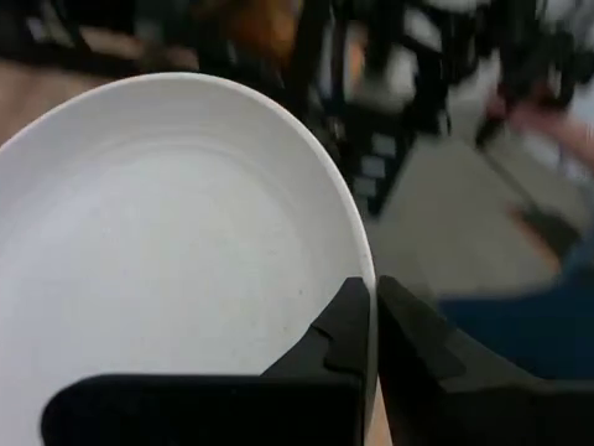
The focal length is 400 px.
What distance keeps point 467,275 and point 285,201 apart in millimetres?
1695

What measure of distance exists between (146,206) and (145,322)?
4.5 cm

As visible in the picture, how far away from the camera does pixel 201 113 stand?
15.4 centimetres

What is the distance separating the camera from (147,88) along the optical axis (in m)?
0.153

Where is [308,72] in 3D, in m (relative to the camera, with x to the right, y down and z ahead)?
(0.018, -0.222, 0.593)

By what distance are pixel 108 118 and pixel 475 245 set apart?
1.951 meters

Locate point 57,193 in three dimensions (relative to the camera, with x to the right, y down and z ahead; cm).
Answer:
(-9.7, -1.2, 16.7)

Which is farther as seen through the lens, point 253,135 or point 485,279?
point 485,279

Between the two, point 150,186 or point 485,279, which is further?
point 485,279

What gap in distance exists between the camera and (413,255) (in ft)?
5.454

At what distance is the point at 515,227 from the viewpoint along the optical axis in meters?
2.146

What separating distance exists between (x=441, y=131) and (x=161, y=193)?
0.630m

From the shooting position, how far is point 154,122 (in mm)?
160

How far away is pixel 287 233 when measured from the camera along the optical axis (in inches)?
5.52

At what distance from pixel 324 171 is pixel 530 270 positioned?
2034 millimetres

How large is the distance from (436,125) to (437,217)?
137.9 centimetres

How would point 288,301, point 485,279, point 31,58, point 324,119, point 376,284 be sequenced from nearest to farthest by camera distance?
1. point 376,284
2. point 288,301
3. point 31,58
4. point 324,119
5. point 485,279

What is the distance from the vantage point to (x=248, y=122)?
0.468ft

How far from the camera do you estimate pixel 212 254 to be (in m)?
0.149

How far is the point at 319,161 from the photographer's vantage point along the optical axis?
121mm

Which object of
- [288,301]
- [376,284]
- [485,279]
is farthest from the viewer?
[485,279]

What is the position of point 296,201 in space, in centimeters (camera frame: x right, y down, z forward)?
(0.0, -0.7, 13.8)
